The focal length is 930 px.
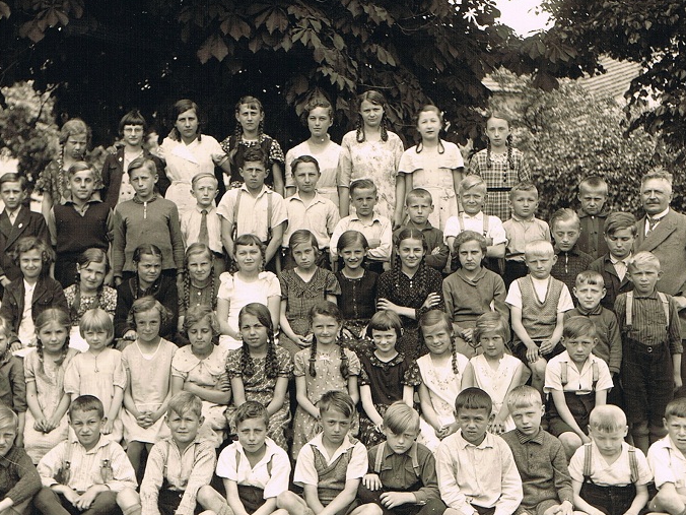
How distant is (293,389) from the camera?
6038 mm

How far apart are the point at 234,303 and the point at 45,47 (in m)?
4.66

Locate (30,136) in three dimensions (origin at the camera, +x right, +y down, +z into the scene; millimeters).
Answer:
(-6098, -2360, 18135)

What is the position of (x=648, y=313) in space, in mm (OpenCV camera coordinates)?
(2001, 366, 6157)

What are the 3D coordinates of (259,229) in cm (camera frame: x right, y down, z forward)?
(-62, -21, 693)

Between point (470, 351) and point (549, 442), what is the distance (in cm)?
96

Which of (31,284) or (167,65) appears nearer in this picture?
(31,284)

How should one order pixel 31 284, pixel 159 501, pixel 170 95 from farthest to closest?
1. pixel 170 95
2. pixel 31 284
3. pixel 159 501

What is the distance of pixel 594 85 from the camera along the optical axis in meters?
24.0

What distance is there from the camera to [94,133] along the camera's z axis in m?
10.3

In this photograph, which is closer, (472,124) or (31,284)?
(31,284)

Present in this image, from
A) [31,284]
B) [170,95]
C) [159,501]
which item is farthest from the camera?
[170,95]

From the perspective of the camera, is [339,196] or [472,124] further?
[472,124]

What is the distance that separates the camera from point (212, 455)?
17.7ft

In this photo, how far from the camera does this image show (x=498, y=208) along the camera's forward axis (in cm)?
737

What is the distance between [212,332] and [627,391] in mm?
2749

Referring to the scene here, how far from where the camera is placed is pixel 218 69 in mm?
8982

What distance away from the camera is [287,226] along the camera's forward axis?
277 inches

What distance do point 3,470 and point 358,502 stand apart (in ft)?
6.60

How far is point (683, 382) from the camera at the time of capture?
6488 millimetres

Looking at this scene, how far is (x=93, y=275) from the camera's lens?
6.43 m

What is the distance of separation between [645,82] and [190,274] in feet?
20.9

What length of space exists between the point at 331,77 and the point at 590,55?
3.92 meters
